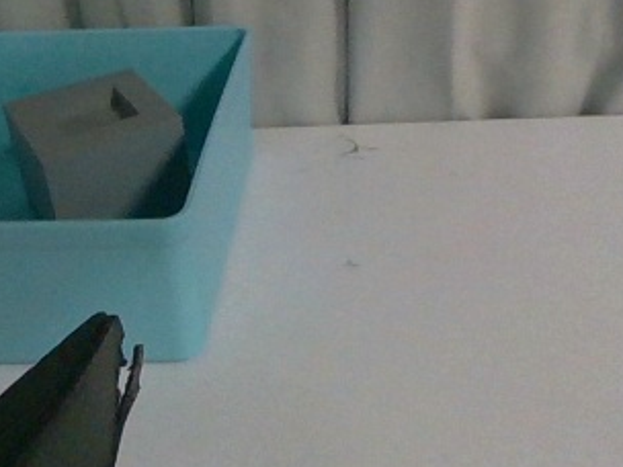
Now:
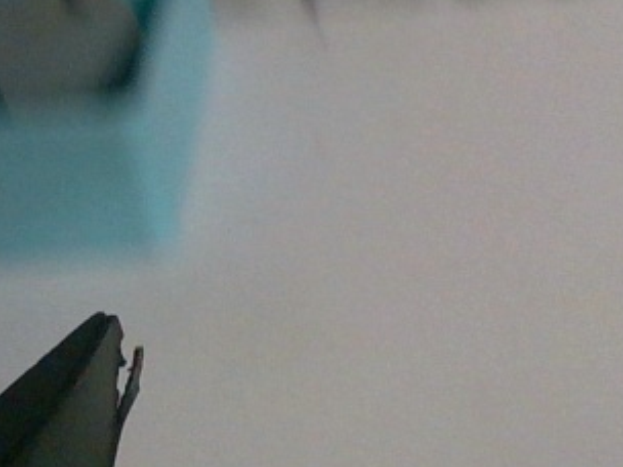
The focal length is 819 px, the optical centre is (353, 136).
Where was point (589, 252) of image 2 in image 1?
[615, 397]
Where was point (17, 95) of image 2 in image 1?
[63, 194]
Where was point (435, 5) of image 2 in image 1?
[472, 130]
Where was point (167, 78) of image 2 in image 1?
[210, 192]
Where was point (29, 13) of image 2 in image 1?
[83, 117]
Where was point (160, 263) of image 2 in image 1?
[187, 374]
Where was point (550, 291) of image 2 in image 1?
[575, 435]
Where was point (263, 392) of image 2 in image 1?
out of view
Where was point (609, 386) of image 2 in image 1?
out of view
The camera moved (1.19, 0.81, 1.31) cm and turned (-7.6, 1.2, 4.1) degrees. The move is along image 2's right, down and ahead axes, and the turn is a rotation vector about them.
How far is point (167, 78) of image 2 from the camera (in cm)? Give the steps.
Same point in image 1: (210, 192)
Lens distortion: small
With the camera's turn undone = (210, 192) rotated by (7.6, -1.2, -4.1) degrees = (193, 94)
Disparity in x = 193 - 167 = 26 px
Pixels from centre = 193 - 353 = -160 px
Depth = (focal length * move right - pixels from centre * move ahead) / disparity = (819 * 1.19 - (-160) * 1.31) / 26 = (974.61 - (-209.6)) / 26 = 1184.21 / 26 = 45.5 cm
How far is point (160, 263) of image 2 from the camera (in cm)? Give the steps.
Same point in image 1: (187, 374)
Lens distortion: small
With the camera's turn undone = (187, 374) rotated by (7.6, -1.2, -4.1) degrees = (187, 272)
Disparity in x = 187 - 160 = 27 px
Pixels from centre = 187 - 353 = -166 px
Depth = (focal length * move right - pixels from centre * move ahead) / disparity = (819 * 1.19 - (-166) * 1.31) / 27 = (974.61 - (-217.46)) / 27 = 1192.07 / 27 = 44.2 cm
